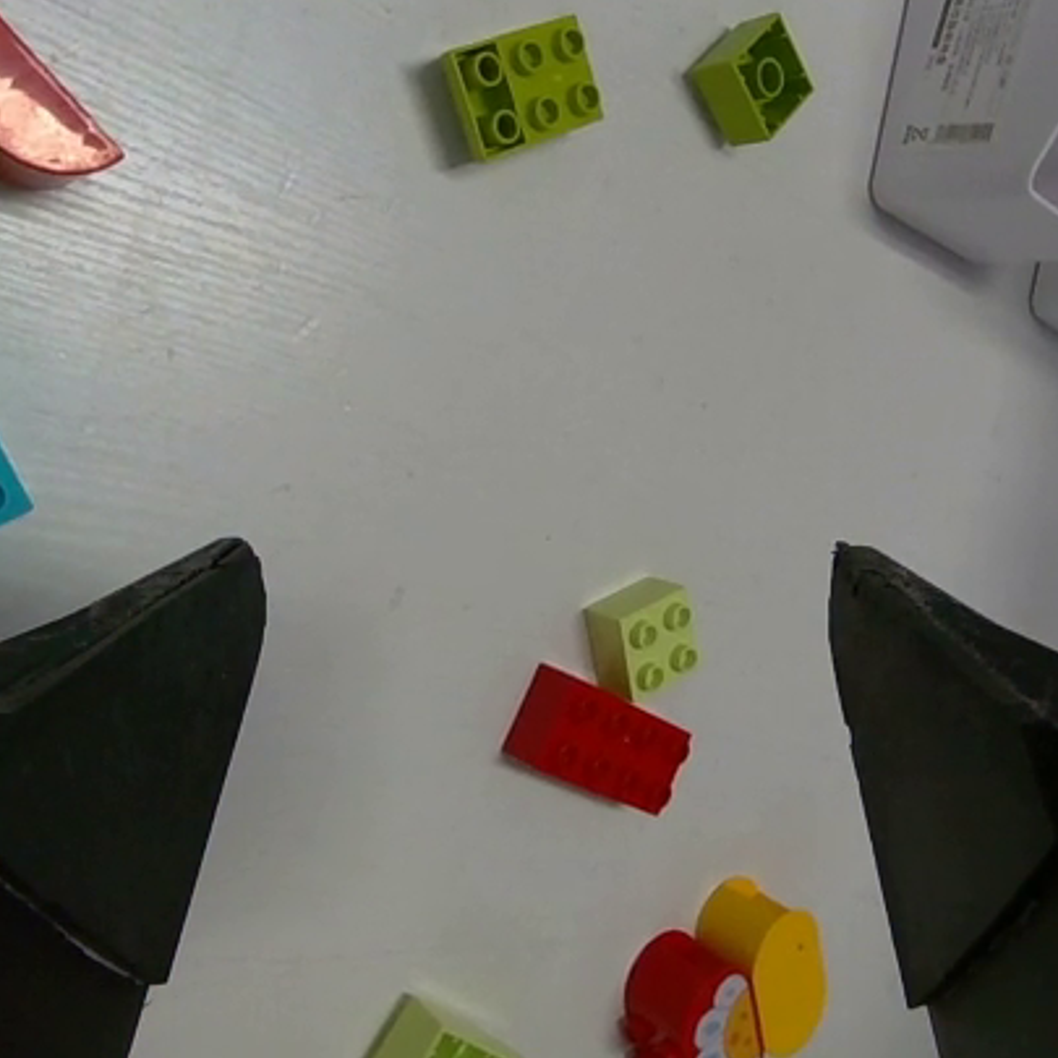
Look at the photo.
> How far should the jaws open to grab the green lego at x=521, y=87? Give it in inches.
Maybe 1.2in.
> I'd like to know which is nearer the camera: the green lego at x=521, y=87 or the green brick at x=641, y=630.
The green lego, I think.
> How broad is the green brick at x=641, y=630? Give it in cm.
About 3.7cm.
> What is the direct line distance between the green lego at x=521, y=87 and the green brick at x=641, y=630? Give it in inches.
About 7.0in apart.
